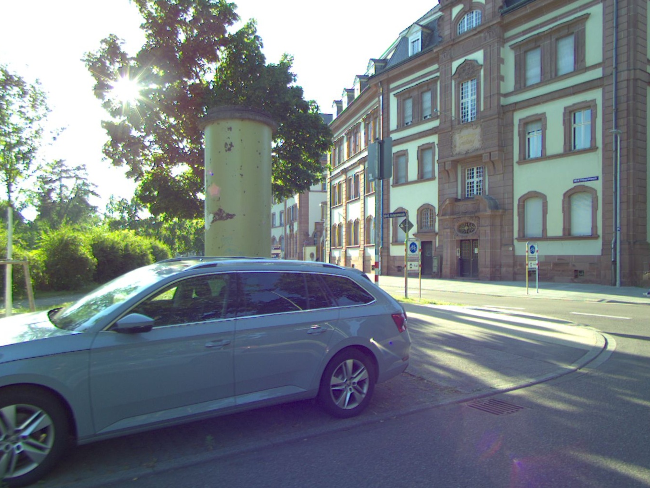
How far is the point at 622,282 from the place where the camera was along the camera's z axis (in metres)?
23.4

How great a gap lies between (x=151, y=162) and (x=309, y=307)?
48.7 ft

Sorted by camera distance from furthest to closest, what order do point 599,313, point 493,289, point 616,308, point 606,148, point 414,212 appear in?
point 414,212, point 606,148, point 493,289, point 616,308, point 599,313

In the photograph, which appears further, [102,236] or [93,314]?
[102,236]

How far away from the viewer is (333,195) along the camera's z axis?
2079 inches

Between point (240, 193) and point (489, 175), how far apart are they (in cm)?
2392

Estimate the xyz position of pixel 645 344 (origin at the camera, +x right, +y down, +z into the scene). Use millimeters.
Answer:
(5445, 1658, 8355)

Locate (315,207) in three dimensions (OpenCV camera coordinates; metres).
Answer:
(-1.47, -5.16, 69.49)

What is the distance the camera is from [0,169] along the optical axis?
29.2ft

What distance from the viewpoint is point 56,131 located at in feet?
32.0

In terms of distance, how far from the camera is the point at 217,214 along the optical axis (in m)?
9.12

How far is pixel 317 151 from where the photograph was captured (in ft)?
62.2

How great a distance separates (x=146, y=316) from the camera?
3.46 metres

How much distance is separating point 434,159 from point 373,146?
87.9ft

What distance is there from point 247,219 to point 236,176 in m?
0.84

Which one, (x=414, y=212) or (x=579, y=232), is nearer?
(x=579, y=232)

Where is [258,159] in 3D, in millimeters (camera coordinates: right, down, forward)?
(-1348, -1628, 9414)

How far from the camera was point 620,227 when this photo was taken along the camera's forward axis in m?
23.8

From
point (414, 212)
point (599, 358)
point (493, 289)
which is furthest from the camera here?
point (414, 212)

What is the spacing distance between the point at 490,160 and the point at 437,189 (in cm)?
443

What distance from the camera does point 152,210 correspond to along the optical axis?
17884mm

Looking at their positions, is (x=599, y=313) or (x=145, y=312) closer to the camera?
(x=145, y=312)

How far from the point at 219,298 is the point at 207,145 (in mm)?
6037
